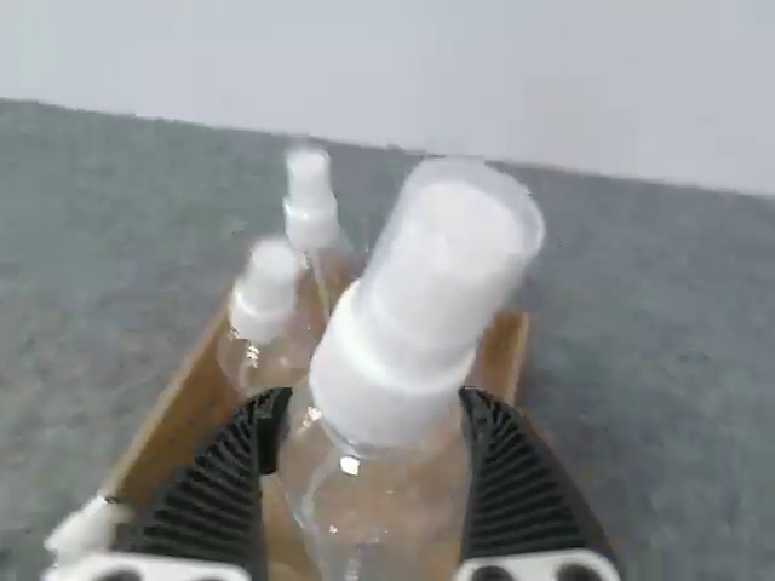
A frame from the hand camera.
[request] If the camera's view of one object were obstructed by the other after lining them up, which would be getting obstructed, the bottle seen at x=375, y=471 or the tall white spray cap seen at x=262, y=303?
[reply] The tall white spray cap
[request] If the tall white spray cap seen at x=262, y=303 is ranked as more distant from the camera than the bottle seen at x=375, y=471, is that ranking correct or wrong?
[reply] Correct
